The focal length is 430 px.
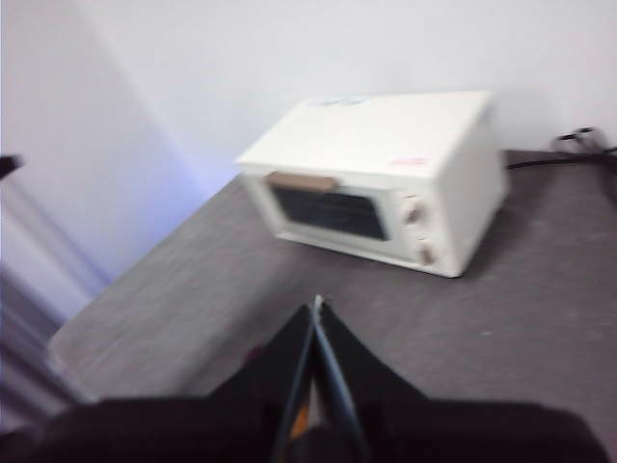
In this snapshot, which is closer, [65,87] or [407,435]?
[407,435]

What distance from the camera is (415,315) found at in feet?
2.015

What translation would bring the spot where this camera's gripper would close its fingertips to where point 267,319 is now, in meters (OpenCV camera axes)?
(-0.080, 0.117, 0.584)

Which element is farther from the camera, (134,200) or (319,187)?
(134,200)

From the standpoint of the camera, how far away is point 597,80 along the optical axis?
655 mm

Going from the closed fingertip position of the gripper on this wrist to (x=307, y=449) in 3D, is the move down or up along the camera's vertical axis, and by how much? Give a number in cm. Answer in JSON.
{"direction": "down", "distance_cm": 3.7}

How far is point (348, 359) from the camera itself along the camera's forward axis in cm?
9.4

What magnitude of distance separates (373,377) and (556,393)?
0.486 metres

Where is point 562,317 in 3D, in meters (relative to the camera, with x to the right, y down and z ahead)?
(0.304, 0.109, 0.539)

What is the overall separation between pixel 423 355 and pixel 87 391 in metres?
0.556

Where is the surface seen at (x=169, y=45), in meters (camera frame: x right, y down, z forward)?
(-0.401, -0.503, 1.192)

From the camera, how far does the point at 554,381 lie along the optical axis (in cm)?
48.5

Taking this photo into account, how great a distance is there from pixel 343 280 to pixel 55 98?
3.678ft

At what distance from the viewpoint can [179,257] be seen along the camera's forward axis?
93.9 centimetres

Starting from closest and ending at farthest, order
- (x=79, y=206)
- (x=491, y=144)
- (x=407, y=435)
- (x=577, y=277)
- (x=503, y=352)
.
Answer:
(x=407, y=435) < (x=503, y=352) < (x=577, y=277) < (x=491, y=144) < (x=79, y=206)

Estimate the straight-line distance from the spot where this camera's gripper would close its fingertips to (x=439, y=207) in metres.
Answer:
0.440

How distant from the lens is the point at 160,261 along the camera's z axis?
0.951 m

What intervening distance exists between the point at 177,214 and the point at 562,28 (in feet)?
4.607

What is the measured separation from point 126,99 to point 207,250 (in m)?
0.806

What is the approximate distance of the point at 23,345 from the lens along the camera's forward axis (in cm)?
144.1

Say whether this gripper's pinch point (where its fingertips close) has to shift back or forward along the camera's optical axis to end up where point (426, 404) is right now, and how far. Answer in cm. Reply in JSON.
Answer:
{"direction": "back", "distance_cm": 6.4}

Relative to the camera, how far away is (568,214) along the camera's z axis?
659 mm

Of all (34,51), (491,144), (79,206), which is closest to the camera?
(491,144)

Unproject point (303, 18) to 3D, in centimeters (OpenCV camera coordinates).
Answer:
(-2.6, -42.7, 88.2)

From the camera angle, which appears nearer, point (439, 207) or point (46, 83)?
point (439, 207)

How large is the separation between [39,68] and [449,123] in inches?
48.52

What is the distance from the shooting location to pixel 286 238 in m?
0.830
